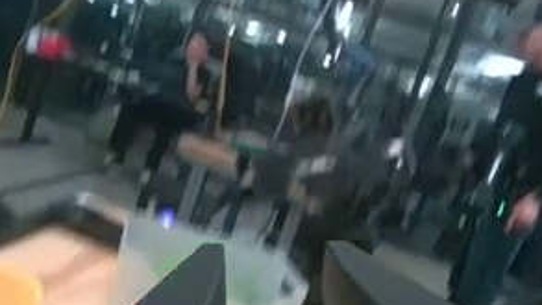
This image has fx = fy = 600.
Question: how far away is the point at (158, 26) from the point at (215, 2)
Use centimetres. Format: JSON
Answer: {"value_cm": 47}

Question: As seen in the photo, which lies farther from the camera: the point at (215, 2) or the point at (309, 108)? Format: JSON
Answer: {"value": "point at (215, 2)"}

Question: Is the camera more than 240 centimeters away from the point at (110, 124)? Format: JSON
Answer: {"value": true}

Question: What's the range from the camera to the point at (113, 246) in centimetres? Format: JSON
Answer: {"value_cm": 79}

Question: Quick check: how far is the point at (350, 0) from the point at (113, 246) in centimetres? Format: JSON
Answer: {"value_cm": 351}

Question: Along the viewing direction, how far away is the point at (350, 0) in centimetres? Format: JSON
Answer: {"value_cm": 403}

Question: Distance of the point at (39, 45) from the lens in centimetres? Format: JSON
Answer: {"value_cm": 447}

